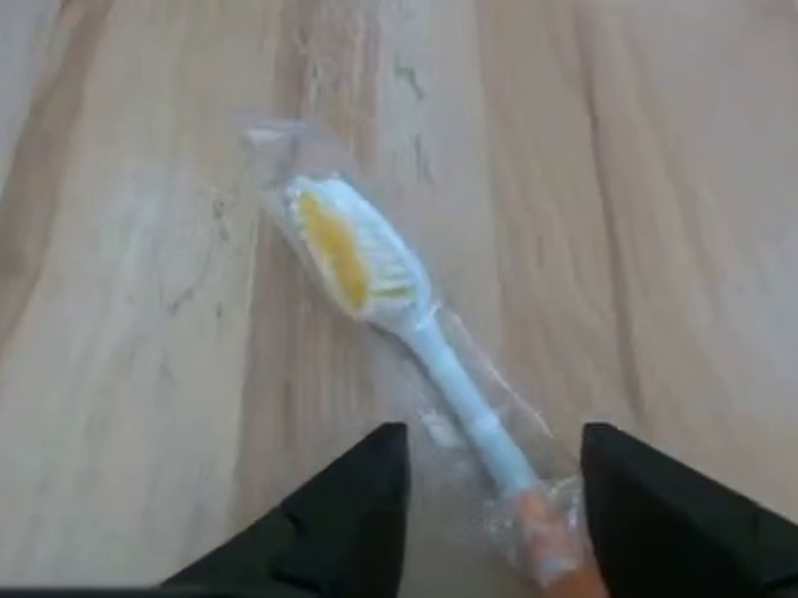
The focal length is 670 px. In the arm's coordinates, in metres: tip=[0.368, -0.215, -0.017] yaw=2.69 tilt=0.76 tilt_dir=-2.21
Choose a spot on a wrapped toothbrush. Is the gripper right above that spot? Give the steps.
Wrapped toothbrush: pixel (422, 345)
Spot straight below the gripper: (488, 446)
Error right in the image ≈ -0.013 m
Error up in the image ≈ 0.015 m
Image right, in the arm's axes = (cos(yaw), sin(yaw)) = (cos(2.69), sin(2.69)) = (-0.900, 0.436)
Image up, in the arm's axes = (-sin(yaw), cos(yaw)) = (-0.436, -0.900)
Move = error right · image right + error up · image up = -0.013 · (-0.900, 0.436) + 0.015 · (-0.436, -0.900) = (0.005, -0.019) m
Goal = tip + move = (0.368, -0.215) + (0.005, -0.019) = (0.373, -0.234) m
Distance to move = √(0.005² + (-0.019)²) = 0.01965 m
Lined up (within 0.02 m)? 0.01965 < 0.02, so yes
